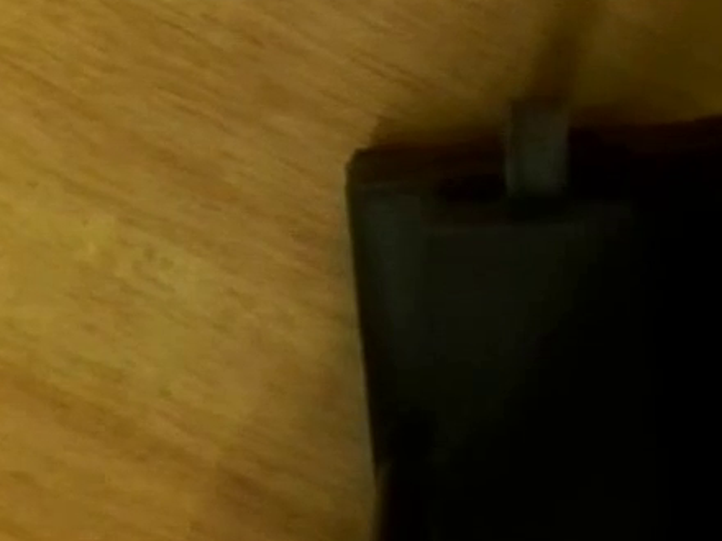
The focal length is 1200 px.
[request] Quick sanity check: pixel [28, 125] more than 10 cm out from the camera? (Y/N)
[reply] Y
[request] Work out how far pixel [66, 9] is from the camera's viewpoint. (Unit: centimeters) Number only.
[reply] 20.5
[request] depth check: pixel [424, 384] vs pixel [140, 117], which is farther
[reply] pixel [140, 117]
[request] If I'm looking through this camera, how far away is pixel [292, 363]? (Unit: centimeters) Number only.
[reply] 21.9
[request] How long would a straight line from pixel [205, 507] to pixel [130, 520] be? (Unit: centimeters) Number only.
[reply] 1.5
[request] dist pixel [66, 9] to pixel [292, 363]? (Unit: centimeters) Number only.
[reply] 7.1
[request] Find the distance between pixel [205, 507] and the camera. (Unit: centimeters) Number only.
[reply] 22.9
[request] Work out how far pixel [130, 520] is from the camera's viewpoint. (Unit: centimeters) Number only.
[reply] 23.1
